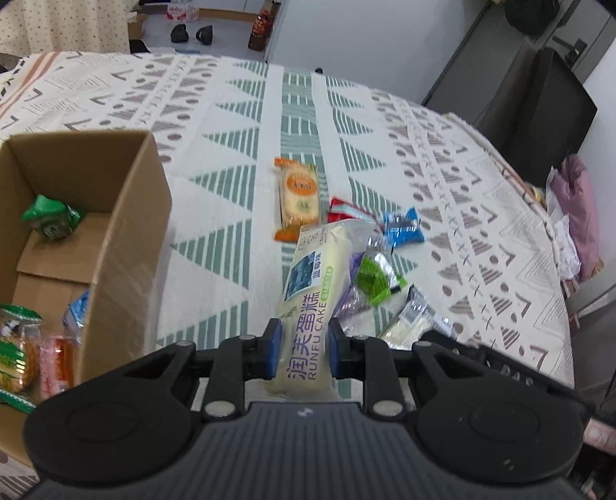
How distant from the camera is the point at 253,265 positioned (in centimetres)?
24.6

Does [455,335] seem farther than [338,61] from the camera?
No

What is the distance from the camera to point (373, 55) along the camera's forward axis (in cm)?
121.4

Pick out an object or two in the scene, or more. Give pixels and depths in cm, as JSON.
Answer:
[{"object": "open box", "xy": [127, 215], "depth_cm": 13.3}, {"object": "long cake packet", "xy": [313, 304], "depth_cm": 13.2}, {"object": "cream cloth", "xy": [230, 115], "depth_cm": 35.6}]

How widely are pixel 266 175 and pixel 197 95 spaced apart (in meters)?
0.201

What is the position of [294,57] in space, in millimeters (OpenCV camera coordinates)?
(-51, -1047, 1248)

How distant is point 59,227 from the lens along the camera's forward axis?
17.0 cm

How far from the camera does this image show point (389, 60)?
4.049ft

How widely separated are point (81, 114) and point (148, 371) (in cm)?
43.5

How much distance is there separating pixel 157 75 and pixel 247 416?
1.760ft

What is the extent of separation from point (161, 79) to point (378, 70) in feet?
4.396

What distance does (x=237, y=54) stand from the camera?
4.613 ft

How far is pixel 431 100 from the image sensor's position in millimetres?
1394

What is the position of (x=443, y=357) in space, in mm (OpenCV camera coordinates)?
(47, 34, 83)

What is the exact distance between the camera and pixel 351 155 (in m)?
0.377

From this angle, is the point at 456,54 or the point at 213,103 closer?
the point at 213,103

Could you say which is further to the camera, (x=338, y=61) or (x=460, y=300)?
(x=338, y=61)

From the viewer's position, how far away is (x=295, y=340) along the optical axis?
127 millimetres
